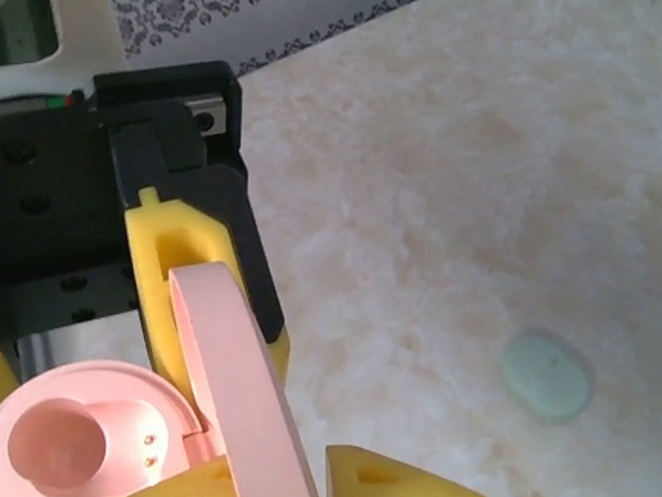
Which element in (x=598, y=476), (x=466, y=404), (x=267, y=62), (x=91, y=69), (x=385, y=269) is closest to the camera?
(x=91, y=69)

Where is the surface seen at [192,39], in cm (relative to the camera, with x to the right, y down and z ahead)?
(-15.8, -23.8, 67.6)

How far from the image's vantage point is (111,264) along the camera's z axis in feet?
0.506

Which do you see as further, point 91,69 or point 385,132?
point 385,132

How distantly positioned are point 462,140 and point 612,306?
19.9cm

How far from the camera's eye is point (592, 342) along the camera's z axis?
427 millimetres

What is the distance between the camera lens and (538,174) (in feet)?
1.701

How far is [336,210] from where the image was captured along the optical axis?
532mm

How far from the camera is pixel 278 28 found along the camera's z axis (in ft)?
2.340

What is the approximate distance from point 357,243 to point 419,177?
86 mm

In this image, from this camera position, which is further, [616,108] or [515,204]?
[616,108]

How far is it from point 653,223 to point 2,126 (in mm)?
474

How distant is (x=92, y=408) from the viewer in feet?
0.338

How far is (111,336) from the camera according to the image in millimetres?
494

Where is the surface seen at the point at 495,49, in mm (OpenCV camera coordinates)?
(167, -201, 616)

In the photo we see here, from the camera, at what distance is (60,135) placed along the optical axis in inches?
4.86

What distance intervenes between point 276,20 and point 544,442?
1.770ft

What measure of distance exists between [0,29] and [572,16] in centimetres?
64.3

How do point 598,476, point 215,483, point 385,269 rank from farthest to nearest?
point 385,269 → point 598,476 → point 215,483

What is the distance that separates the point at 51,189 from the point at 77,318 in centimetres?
4.5

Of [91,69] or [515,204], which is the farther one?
[515,204]

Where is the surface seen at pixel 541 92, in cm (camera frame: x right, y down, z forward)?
(19.7, -14.6, 57.2)

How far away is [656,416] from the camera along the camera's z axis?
0.393 metres
